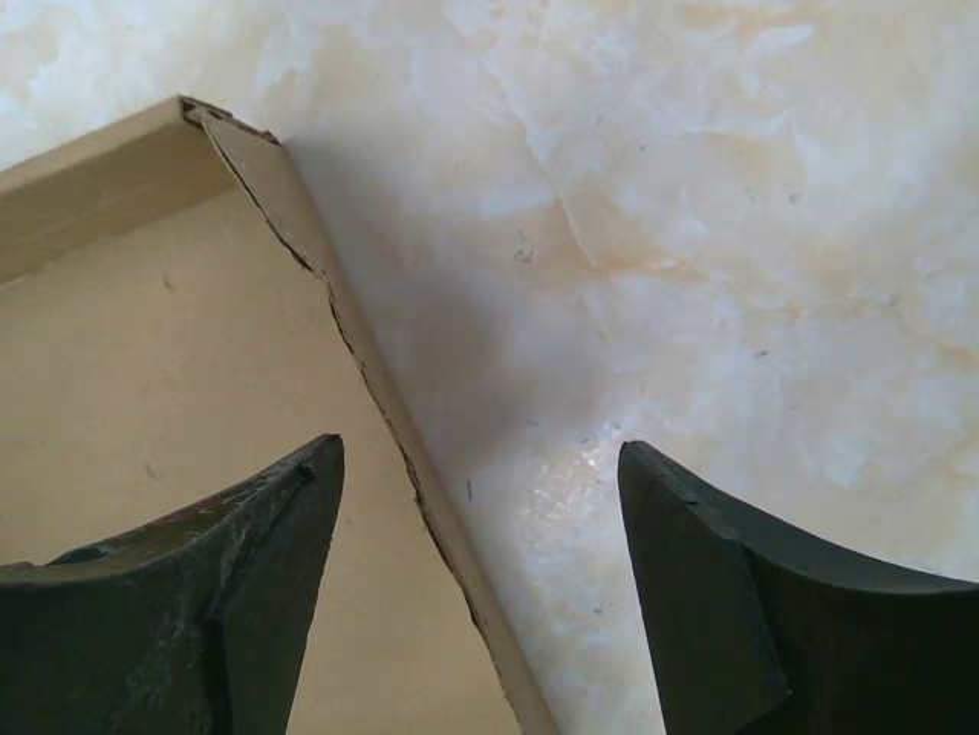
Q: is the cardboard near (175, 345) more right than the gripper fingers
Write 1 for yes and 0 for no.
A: 0
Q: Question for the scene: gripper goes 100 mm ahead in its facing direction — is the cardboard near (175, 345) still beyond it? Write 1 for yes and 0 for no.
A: 0
